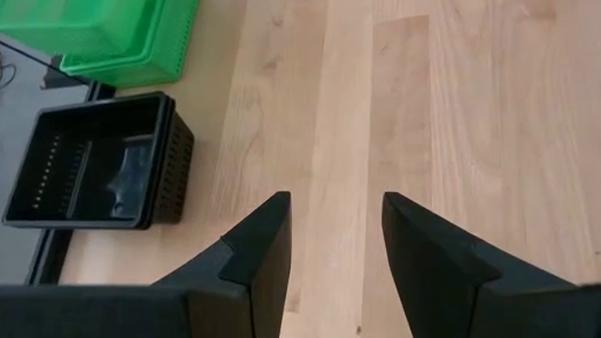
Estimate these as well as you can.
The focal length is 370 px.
Query: Is the black basket at (103, 173) narrow enough to grasp if the fingers open to 35 centimetres? True or false?
Result: True
Query: Give the horizontal direction the black basket at (103, 173) has to move in to be centred in the image.
Result: Right
